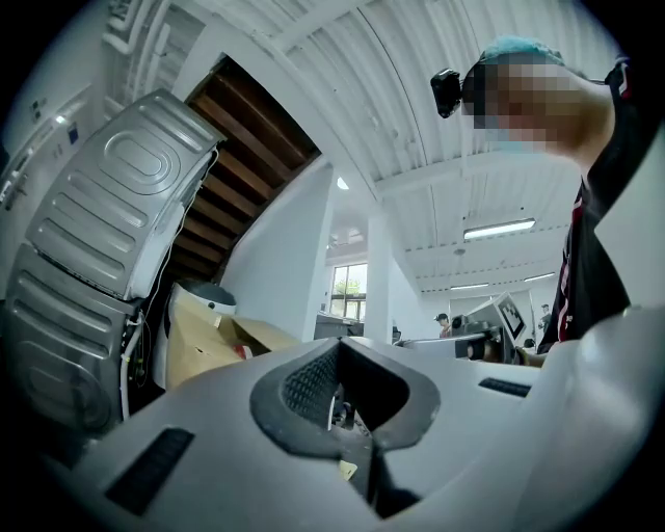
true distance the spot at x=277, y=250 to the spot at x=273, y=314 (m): 0.6
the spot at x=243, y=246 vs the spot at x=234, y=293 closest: spot at x=234, y=293
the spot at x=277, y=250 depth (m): 1.3
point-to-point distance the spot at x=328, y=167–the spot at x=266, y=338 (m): 1.6
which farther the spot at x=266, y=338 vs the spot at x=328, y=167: spot at x=328, y=167
